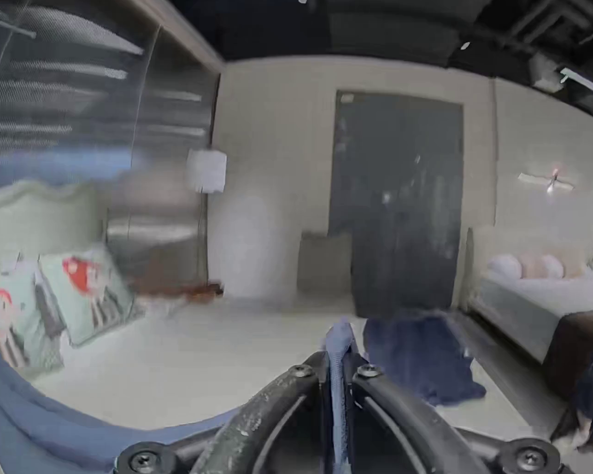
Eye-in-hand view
* **camera depth of pixel (437, 295):** 2.56 m.
* **depth at pixel (446, 38):** 1.75 m.
* **larger camera distance pixel (530, 348) or pixel (387, 235):** Pixel (387, 235).
* **pixel (199, 181) depth (from camera):** 2.07 m.
